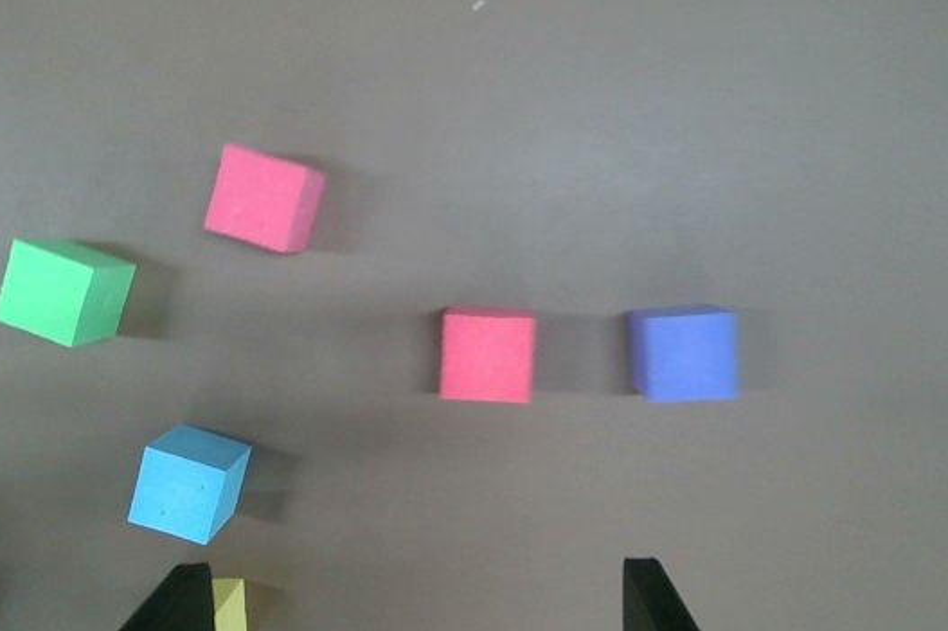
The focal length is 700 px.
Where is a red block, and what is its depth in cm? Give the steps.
Location: (488, 353)
Edge pixels: (441, 354), (533, 358)
Span in the image = √((533 − 441)² + (358 − 354)²) = 92 px
Physical span ≈ 6.3 cm
Depth = focal length × physical span ÷ span in the image = 700 × 6.3 ÷ 92 = 47.9 cm
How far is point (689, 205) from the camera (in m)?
0.52
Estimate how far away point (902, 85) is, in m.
0.51
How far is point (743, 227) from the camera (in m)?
0.52
